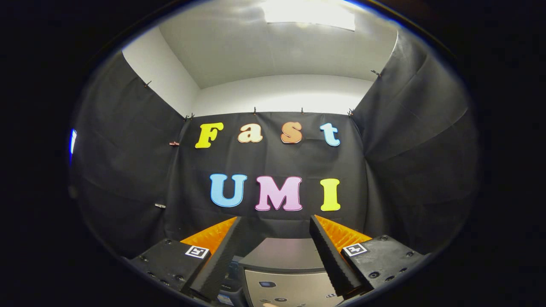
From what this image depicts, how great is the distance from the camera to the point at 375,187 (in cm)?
88.8

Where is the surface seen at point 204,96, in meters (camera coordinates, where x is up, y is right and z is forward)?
(1.227, -1.215, 1.923)

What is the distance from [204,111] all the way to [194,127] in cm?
56.8

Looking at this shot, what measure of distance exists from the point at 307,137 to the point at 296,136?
0.10 meters

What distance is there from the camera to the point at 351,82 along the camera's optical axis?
179.1cm

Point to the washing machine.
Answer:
[283,266]

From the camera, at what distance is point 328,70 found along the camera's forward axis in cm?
175.6

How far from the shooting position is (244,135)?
4.185 feet

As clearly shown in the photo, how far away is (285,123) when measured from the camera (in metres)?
1.33

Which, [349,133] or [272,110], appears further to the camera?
[272,110]

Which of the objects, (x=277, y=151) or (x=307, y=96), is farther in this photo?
(x=307, y=96)

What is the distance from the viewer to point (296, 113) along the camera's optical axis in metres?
1.39

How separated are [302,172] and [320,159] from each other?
204 mm

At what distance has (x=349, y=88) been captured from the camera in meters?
1.71

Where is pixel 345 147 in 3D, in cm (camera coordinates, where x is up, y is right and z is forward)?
(12.9, 64.5, 117.6)

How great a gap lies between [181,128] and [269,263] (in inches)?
65.44

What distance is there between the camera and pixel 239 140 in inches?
49.24

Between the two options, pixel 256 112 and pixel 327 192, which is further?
pixel 256 112
